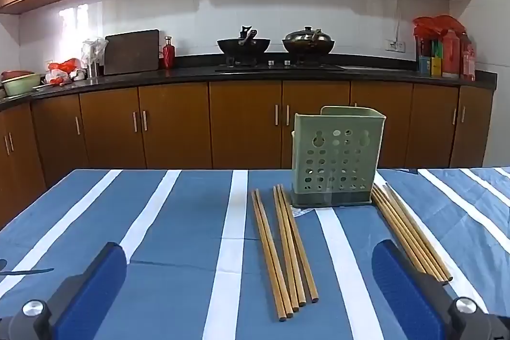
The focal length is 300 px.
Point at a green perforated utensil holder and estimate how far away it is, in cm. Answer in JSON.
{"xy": [336, 145], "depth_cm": 40.0}
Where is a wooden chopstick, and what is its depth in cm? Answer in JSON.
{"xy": [293, 226], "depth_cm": 38.3}
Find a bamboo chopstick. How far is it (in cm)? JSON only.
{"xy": [269, 236], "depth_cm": 35.8}
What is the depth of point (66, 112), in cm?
144.9
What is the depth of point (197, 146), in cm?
155.8
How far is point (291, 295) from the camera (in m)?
0.264
